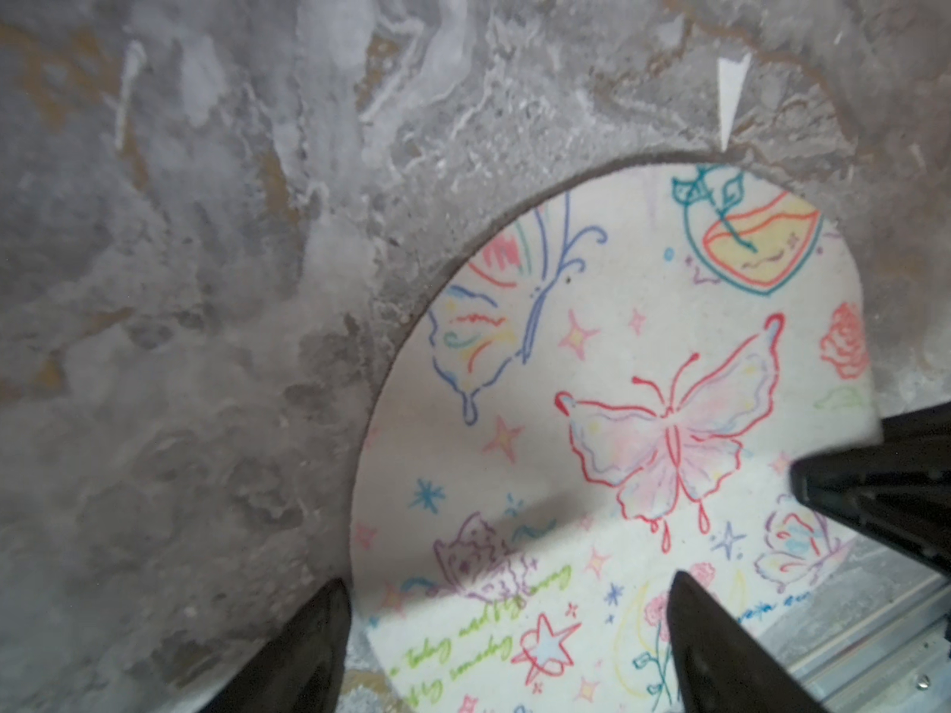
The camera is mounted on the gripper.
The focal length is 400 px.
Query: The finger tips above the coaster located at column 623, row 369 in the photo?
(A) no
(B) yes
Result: (A)
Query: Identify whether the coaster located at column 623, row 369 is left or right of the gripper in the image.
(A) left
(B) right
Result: (B)
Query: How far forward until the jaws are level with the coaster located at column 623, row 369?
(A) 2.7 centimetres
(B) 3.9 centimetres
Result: (A)
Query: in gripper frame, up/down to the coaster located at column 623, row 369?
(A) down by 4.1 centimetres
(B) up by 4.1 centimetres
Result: (B)
